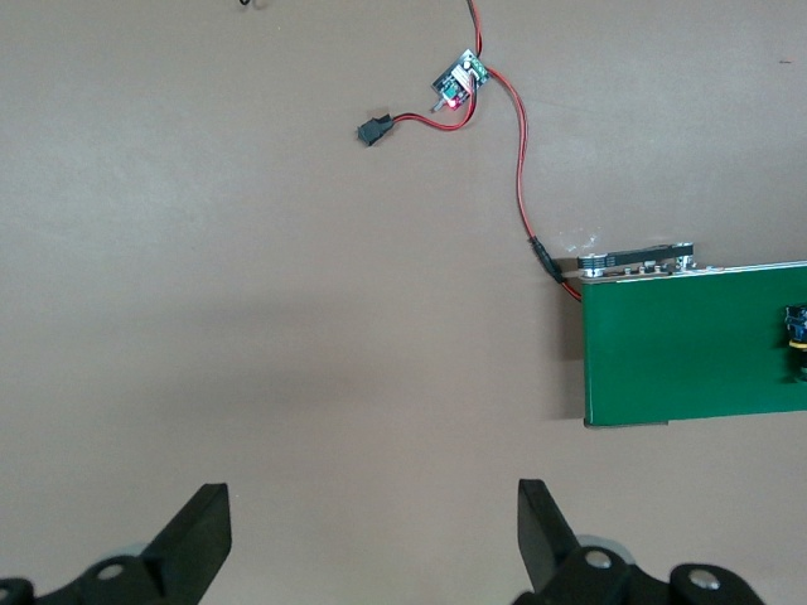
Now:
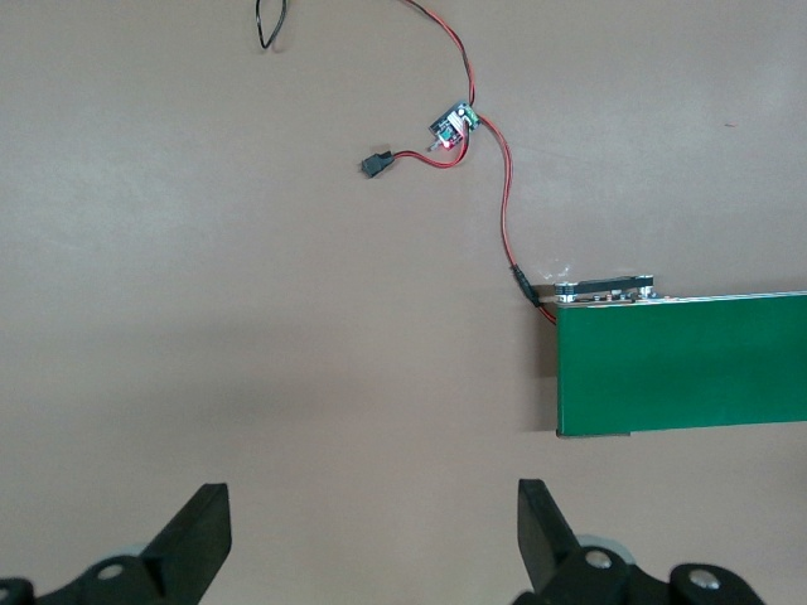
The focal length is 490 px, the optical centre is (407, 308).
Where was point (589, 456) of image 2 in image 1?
[621, 446]
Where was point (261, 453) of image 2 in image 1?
[267, 447]
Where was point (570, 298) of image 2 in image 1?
[597, 272]
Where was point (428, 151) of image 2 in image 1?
[431, 113]
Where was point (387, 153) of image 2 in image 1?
[386, 116]
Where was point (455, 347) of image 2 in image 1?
[470, 330]
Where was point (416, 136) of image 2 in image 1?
[418, 96]
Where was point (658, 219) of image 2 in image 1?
[698, 178]
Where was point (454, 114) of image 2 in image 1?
[459, 67]
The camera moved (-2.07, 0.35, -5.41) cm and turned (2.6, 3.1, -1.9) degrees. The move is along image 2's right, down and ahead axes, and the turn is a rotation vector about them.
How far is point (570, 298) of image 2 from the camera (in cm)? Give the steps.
Same point in image 1: (597, 272)
Lens distortion: small
With the camera's turn undone = (597, 272) rotated by (-2.6, -3.1, 1.9) degrees = (567, 301)
Shift in x = 567 - 570 = -3 px, too small to triangulate
Estimated depth ~ 54.0 cm
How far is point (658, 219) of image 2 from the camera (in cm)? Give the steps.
Same point in image 1: (698, 178)
Lens distortion: small
With the camera's turn undone = (698, 178) rotated by (-2.6, -3.1, 1.9) degrees = (664, 214)
Shift in x = 664 - 658 = 6 px, too small to triangulate
Estimated depth ~ 58.9 cm
